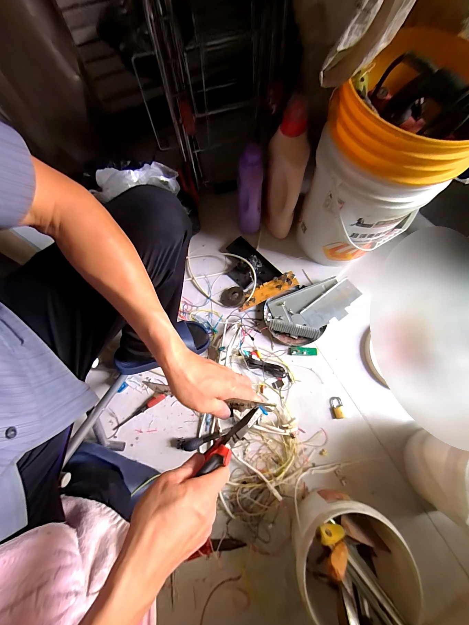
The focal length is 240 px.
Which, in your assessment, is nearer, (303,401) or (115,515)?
(115,515)

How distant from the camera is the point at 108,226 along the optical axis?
0.29 meters

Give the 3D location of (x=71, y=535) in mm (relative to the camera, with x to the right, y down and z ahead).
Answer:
(-232, 316, 340)

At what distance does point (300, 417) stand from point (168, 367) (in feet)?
1.73

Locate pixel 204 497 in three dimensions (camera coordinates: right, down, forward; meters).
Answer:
(-0.033, 0.200, 0.259)

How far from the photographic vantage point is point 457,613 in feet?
1.75

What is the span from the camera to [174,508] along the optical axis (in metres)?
0.24

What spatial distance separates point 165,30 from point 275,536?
4.047 feet

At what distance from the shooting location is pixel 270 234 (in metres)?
0.88

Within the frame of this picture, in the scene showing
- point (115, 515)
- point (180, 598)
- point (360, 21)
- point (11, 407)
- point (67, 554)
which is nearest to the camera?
point (11, 407)

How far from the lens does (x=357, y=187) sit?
528mm

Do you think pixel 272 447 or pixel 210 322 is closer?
pixel 272 447

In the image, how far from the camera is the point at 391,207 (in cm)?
53.0

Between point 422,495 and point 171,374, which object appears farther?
point 422,495

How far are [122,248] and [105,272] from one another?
3.8 cm

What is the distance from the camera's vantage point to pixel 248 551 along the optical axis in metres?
0.59

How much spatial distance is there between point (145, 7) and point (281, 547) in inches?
51.10

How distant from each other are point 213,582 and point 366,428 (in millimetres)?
541

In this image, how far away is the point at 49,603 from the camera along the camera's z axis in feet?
0.88

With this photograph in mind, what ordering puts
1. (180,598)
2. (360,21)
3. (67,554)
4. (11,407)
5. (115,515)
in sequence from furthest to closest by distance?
(180,598), (115,515), (360,21), (67,554), (11,407)

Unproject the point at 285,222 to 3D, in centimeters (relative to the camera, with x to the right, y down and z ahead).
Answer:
(16.2, -28.9, 76.7)

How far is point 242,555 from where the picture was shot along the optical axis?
0.59m

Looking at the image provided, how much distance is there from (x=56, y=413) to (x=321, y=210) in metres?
0.72
